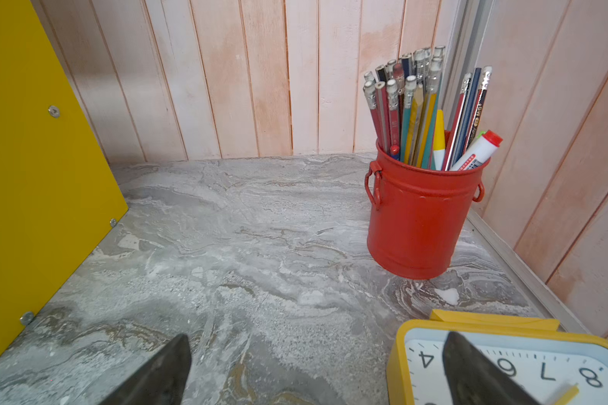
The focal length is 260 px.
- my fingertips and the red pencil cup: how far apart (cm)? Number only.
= 15.9
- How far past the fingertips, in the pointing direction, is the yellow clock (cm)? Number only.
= 4.3
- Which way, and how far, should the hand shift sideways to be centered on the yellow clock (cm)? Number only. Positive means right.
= +16.7
